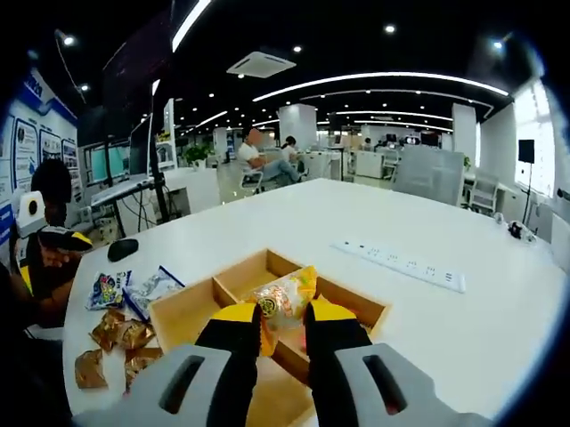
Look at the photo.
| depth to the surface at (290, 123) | 476 cm. |
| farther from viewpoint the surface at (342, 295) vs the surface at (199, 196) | The surface at (199, 196). |
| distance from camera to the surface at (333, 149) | 317 cm. |
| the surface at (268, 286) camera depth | 11 cm. |
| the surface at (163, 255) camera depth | 36 cm. |
